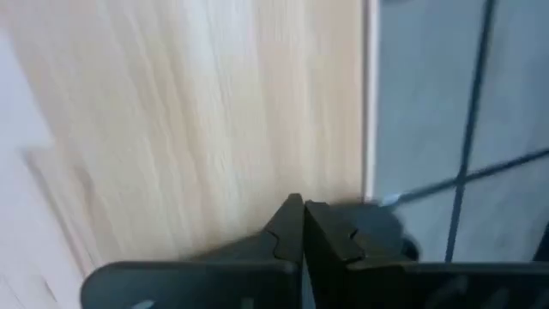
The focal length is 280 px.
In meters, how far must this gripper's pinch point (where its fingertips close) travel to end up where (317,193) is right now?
0.124

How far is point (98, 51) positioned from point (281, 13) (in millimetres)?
108

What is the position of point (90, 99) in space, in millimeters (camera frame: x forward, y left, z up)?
(154, 103, 32)

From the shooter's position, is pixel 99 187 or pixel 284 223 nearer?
pixel 284 223

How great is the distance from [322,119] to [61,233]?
221 millimetres

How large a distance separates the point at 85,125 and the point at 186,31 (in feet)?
0.260

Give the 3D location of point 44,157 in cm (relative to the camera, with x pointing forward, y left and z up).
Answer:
(19.4, 16.3, -0.1)

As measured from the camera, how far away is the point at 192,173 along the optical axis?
7.44 inches

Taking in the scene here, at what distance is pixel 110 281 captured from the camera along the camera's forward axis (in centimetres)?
3.6

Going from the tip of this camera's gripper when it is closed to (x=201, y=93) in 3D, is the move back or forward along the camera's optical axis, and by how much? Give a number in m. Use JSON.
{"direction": "forward", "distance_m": 0.064}

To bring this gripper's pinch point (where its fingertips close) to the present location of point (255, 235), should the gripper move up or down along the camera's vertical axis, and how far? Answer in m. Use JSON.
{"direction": "down", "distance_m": 0.045}

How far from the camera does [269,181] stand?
21.1 centimetres

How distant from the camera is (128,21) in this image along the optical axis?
0.487 feet

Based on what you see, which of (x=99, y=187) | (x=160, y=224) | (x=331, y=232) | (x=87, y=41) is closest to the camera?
(x=331, y=232)

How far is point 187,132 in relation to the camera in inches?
7.03

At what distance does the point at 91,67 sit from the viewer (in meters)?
0.149

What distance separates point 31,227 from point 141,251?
0.297ft

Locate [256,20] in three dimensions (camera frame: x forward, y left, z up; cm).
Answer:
(17.1, 1.1, 8.4)

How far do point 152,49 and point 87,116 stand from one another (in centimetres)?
5.3

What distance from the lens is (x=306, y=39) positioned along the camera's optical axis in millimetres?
186

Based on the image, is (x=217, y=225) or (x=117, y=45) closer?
(x=117, y=45)

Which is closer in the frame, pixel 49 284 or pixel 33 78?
pixel 33 78

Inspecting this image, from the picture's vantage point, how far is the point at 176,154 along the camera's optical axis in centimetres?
18.1

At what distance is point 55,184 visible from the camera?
0.202 meters

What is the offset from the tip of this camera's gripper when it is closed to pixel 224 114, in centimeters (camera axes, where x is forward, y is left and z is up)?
(7.4, 4.4, 4.6)

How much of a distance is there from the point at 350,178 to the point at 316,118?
0.065 m

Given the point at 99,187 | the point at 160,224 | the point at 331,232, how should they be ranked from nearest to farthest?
1. the point at 331,232
2. the point at 99,187
3. the point at 160,224
